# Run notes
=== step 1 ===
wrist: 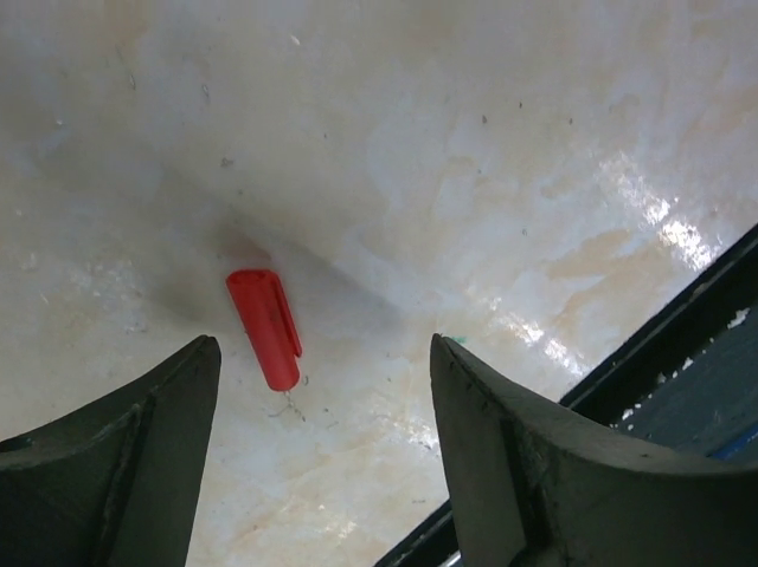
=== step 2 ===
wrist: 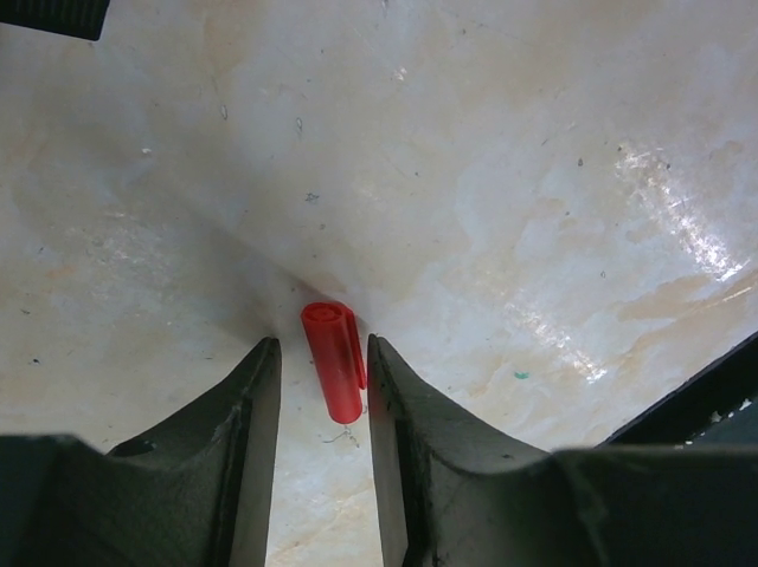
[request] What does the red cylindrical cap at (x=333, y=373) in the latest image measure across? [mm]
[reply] 14
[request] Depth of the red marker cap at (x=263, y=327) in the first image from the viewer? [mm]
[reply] 156
